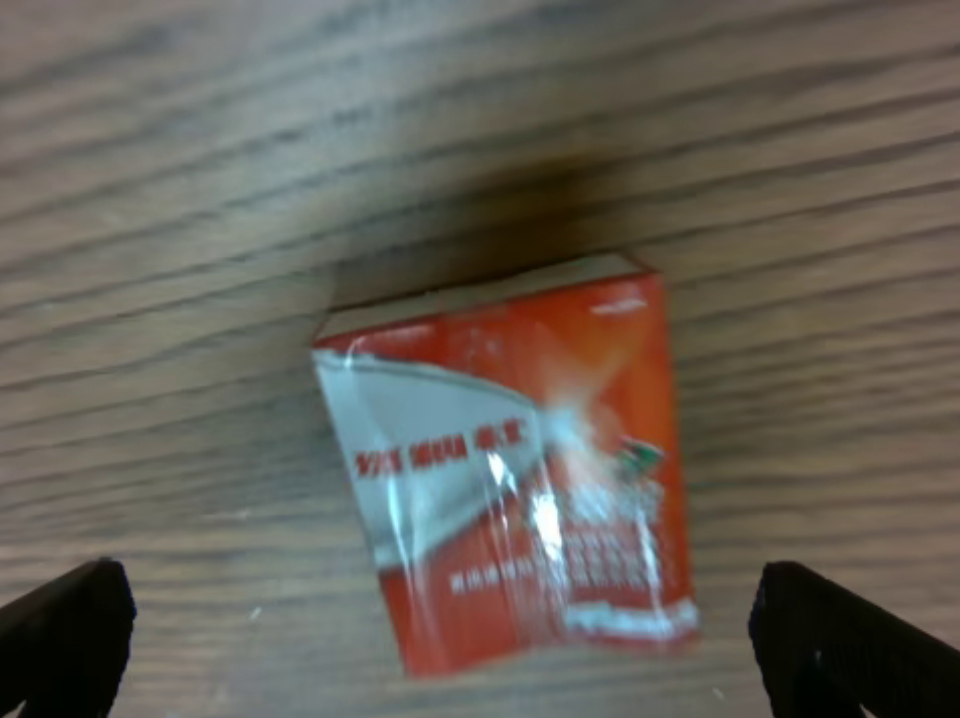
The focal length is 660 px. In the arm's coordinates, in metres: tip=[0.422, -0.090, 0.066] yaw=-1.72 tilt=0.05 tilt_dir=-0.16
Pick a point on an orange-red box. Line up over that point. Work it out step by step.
Orange-red box: pixel (494, 381)
Going straight down, the gripper lands at: (433, 454)
Error right in the picture ≈ 0.012 m
Error up in the picture ≈ 0.016 m
Picture right, in the arm's axes = (cos(yaw), sin(yaw)) = (cos(-1.72), sin(-1.72)) = (-0.149, -0.989)
Picture up, in the arm's axes = (-sin(yaw), cos(yaw)) = (0.989, -0.149)
Move = error right · picture right + error up · picture up = 0.012 · (-0.149, -0.989) + 0.016 · (0.989, -0.149) = (0.014, -0.014) m
Target = tip + move = (0.422, -0.090) + (0.014, -0.014) = (0.436, -0.104) m
Length of the move = √(0.014² + (-0.014)²) = 0.01980 m
Lined up before the move (within 0.02 m)? 0.01980 < 0.02, so yes
